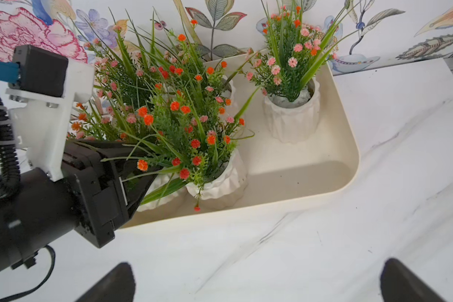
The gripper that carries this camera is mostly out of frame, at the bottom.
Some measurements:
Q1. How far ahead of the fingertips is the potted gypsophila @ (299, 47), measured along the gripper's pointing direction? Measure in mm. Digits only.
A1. 250

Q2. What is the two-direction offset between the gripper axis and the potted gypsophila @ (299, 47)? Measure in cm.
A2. right by 5.3, up by 4.9

